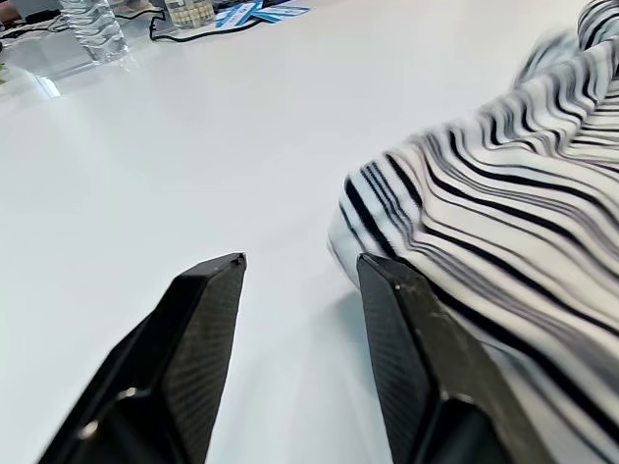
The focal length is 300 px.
Of pixel (x=113, y=42) and pixel (x=498, y=254), is the latter farther from the camera?
No.
Given 9.4 inches, is pixel (x=573, y=124) nearer the camera than that?
Yes.
Compute the norm of the vector from pixel (x=254, y=384) to pixel (x=573, y=124). (in inches)
Around 8.1 inches.
What margin of depth does pixel (x=463, y=21) have over pixel (x=254, y=384)? (in inches)
Around 10.6 inches.
How far from the camera would you say pixel (x=269, y=371) is? (in inches)
Around 4.3 inches.
How distant is pixel (x=329, y=379) from pixel (x=498, y=254)? (in inches)
Around 2.9 inches.
At what distance from the camera does pixel (x=329, y=379) appear? (in inches)
Around 4.2 inches.
